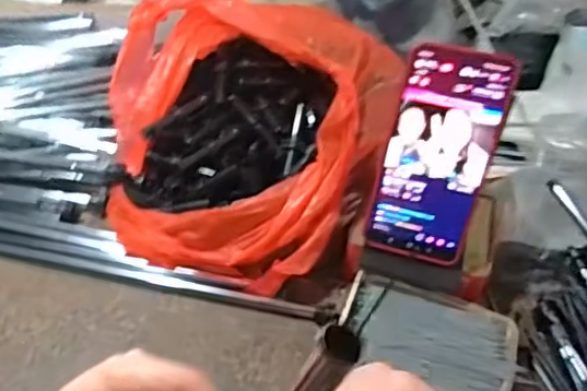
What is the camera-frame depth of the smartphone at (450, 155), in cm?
49.0
